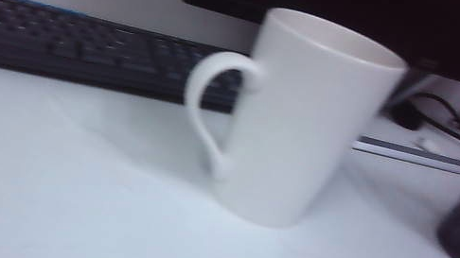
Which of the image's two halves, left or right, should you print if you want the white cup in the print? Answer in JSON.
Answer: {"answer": "right"}
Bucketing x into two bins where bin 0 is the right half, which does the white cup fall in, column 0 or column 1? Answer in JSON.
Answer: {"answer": "column 0"}
